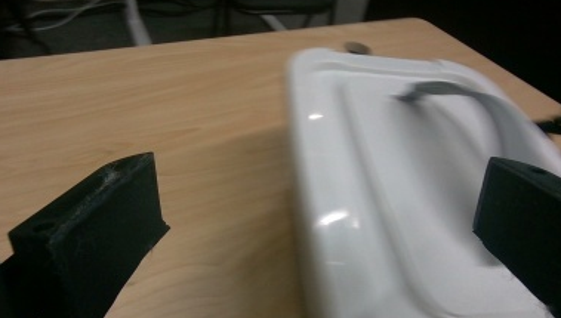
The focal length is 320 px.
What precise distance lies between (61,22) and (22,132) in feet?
5.585

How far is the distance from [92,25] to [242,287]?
6.115 ft

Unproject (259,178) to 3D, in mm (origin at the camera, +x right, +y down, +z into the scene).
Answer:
(-21, 19, 326)

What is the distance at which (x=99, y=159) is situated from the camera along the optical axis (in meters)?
0.317

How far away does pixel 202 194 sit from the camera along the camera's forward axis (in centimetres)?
30.3

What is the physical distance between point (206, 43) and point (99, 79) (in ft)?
0.540

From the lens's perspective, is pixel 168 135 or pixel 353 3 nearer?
pixel 168 135

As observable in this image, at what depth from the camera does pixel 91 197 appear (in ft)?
0.216

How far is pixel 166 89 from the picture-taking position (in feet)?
1.325

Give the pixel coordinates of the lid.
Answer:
(418, 200)

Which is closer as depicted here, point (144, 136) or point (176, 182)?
point (176, 182)

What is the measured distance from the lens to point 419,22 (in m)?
0.670

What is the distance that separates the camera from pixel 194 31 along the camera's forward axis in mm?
1702

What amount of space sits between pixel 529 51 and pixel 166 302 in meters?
1.132

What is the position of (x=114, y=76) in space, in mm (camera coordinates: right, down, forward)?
(-211, -106, 411)

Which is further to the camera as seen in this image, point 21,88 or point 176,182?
point 21,88

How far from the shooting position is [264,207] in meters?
0.302

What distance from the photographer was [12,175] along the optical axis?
0.292 m
